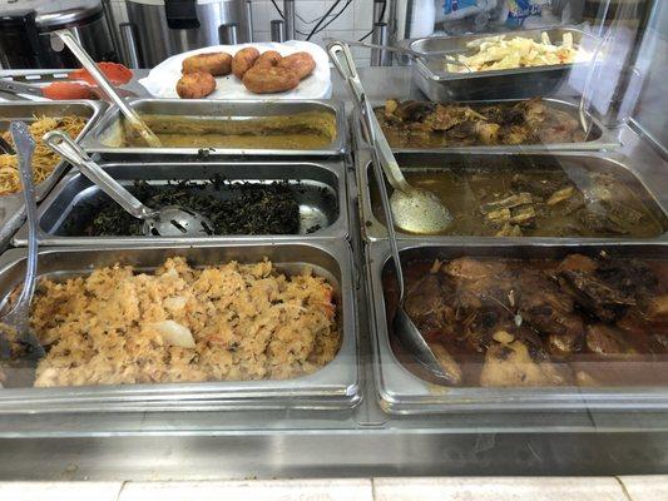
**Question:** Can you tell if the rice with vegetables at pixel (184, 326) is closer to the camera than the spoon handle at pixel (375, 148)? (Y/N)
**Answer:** Y

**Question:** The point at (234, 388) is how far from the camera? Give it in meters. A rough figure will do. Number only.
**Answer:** 0.41

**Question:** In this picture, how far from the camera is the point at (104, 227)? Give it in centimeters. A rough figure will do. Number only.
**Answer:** 57

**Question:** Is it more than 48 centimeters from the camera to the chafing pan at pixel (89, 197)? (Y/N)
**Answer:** Y

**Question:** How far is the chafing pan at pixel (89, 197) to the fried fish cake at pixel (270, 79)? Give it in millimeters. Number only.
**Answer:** 280

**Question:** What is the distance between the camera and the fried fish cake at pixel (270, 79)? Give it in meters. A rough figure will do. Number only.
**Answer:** 0.75

